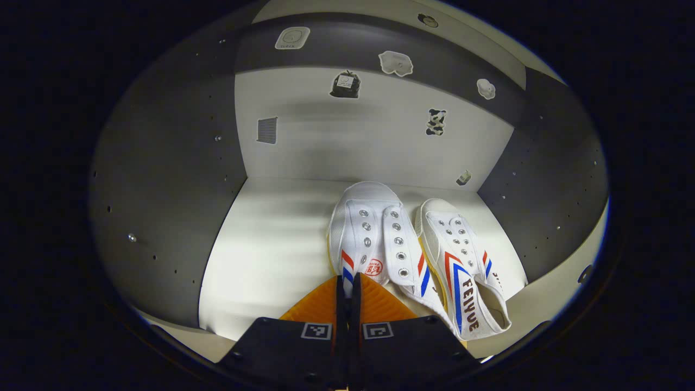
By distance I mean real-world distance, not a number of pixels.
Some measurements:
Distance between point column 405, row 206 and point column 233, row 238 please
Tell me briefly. Best guess: 261 mm.
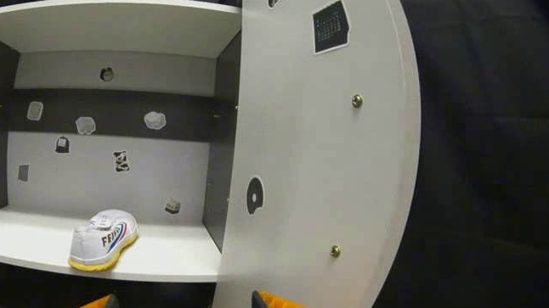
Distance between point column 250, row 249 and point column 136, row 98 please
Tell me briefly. Best guess: 440 mm.
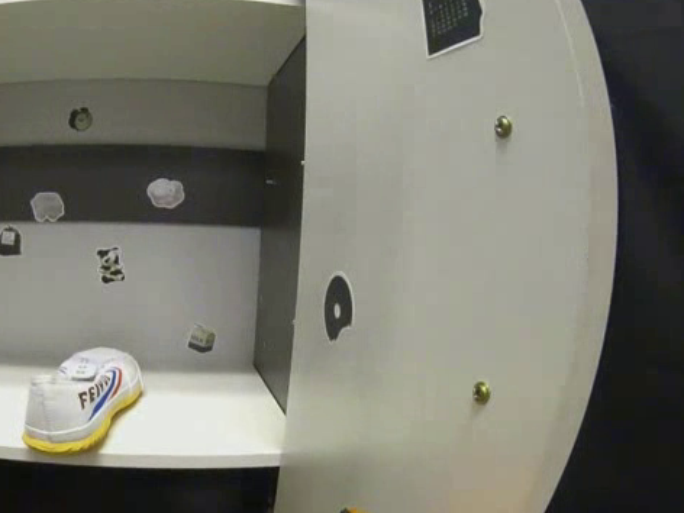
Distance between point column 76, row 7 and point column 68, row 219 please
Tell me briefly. Best guess: 300 mm.
